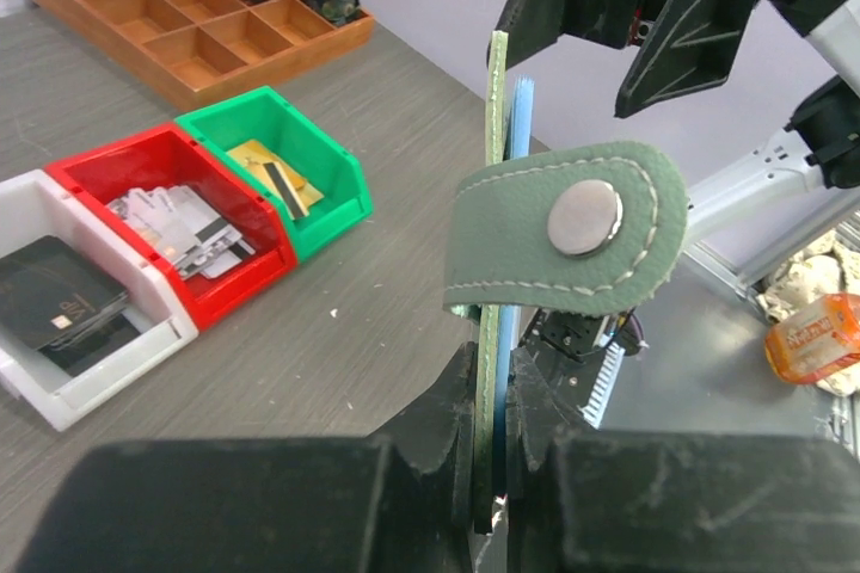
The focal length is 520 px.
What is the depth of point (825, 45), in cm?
38.1
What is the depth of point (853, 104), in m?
0.487
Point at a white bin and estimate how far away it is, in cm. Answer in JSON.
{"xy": [35, 209], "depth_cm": 43.3}
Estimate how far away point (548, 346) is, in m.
0.658
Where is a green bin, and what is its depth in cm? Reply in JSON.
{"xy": [257, 116], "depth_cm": 59.2}
